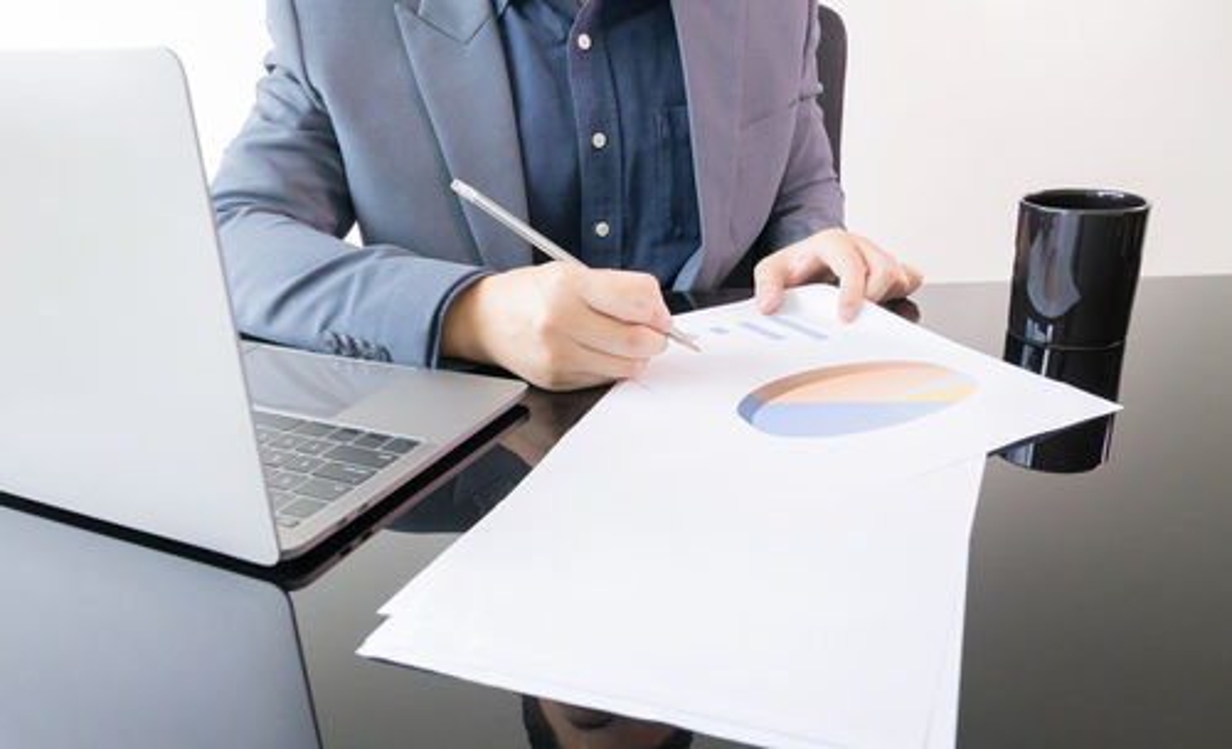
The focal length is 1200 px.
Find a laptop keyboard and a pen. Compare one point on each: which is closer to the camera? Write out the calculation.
Laptop keyboard: pixel (319, 461), depth ≈ 60.6 cm
Pen: pixel (535, 240), depth ≈ 72.9 cm
Depths: 60.6 < 72.9
Answer: laptop keyboard
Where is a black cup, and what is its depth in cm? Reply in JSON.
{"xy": [1078, 267], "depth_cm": 72.8}
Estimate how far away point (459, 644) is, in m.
0.48
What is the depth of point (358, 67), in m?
0.90
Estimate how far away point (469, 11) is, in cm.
92.9
